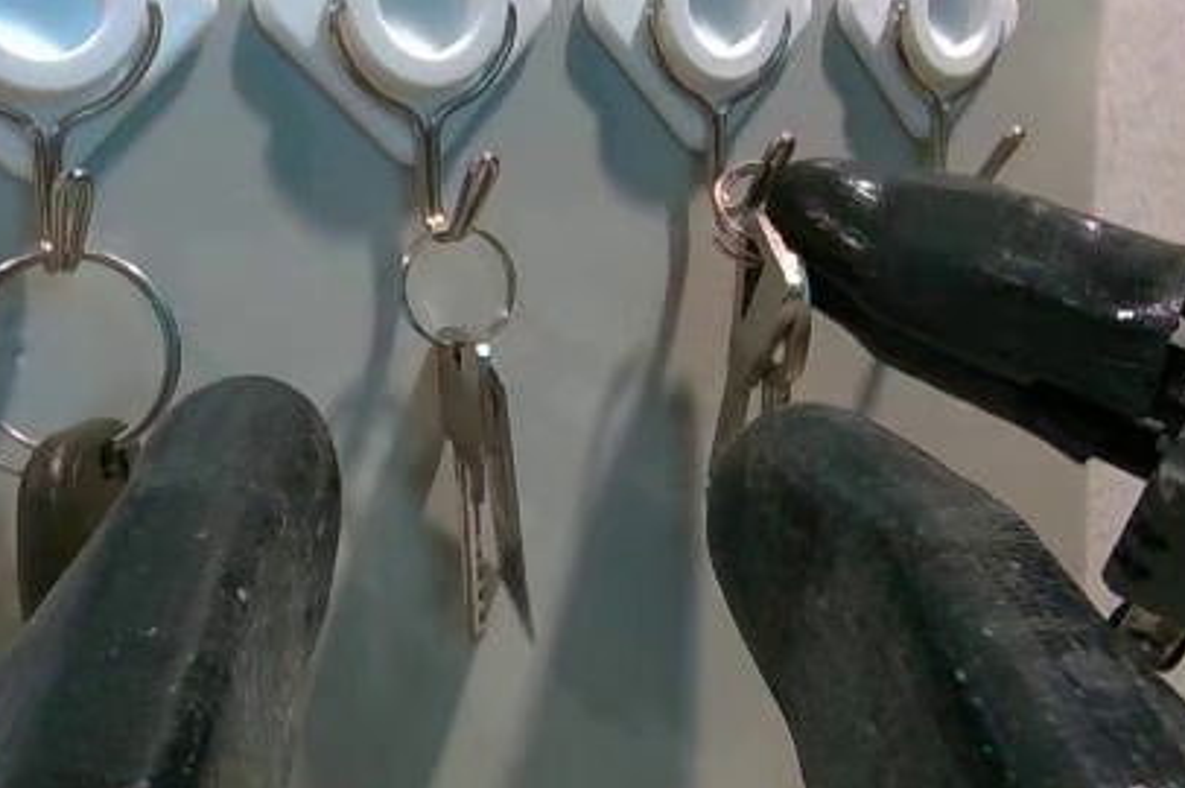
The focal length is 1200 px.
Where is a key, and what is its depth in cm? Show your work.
Pixel: (474, 404)
Edge pixels: (467, 344), (496, 593)
Size in the image = √((496 − 467)² + (593 − 344)²) = 251 px
Physical size ≈ 4.4 cm
Distance from the camera = focal length × physical size / size in the image = 1200 × 4.4 / 251 = 21.0 cm
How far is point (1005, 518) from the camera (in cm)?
7.5
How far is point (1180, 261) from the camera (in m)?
0.17
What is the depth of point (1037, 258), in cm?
17.4
